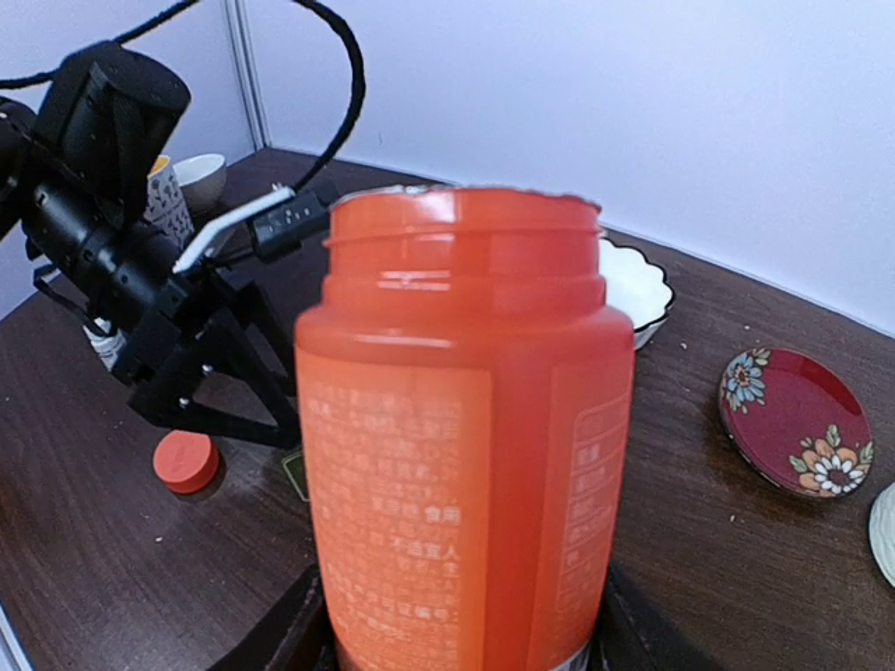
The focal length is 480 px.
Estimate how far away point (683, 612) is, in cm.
23.5
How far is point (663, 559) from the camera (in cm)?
26.3
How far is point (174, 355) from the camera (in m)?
0.189
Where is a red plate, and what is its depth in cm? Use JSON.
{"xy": [796, 421], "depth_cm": 32.4}
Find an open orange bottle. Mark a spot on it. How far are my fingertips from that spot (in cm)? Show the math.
Where the fingertips would meet: at (462, 586), depth ≈ 9.2 cm
Open orange bottle: at (469, 435), depth ≈ 5.3 cm
Forward = object depth - fingertip depth = 5.3 - 9.2 = -3.9 cm
Right of the fingertips ≈ 0.0 cm
Down from the fingertips ≈ -4.3 cm
Total distance = √(forward² + right² + down²) = √((-3.9)² + 0.0² + (-4.3)²) = 5.8 cm
